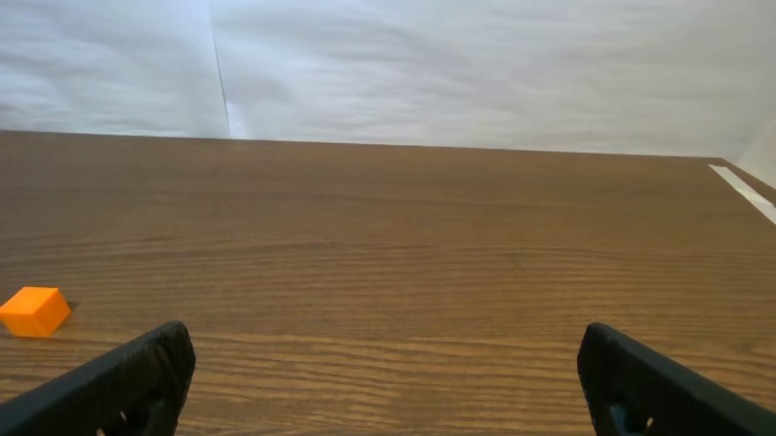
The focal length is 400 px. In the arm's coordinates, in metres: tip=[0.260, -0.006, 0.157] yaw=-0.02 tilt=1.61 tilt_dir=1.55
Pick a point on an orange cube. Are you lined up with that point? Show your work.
Orange cube: at (33, 310)
Where the gripper would land if it went straight down: below the picture
Gap right in the picture ≈ -0.258 m
Gap up in the picture ≈ 0.121 m
Picture right, in the arm's axes = (cos(yaw), sin(yaw)) = (cos(-0.02), sin(-0.02)) = (1.000, -0.020)
Picture up, in the arm's axes = (-sin(yaw), cos(yaw)) = (0.020, 1.000)
Move = gap right × picture right + gap up × picture up = -0.258 × (1.000, -0.020) + 0.121 × (0.020, 1.000) = (-0.256, 0.126) m
Target = tip + move = (0.260, -0.006) + (-0.256, 0.126) = (0.004, 0.120) m
Distance to move = √((-0.256)² + 0.126²) = 0.285 m
Lined up (within 0.02 m)? 0.285 ≥ 0.02, so no
